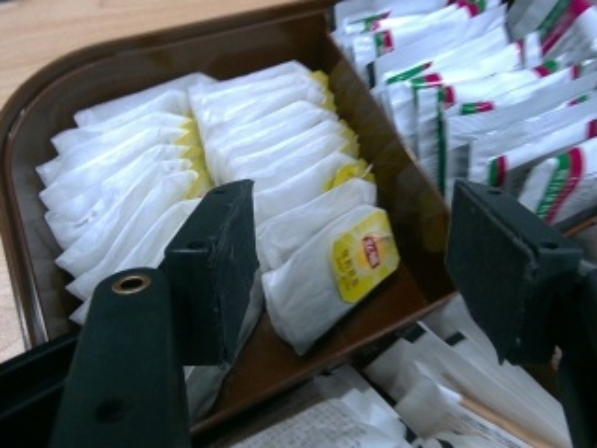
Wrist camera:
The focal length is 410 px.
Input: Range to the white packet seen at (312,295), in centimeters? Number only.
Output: 14.4
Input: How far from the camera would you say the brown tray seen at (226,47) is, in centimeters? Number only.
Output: 16.2
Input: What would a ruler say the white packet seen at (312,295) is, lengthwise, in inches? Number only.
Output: 2.4
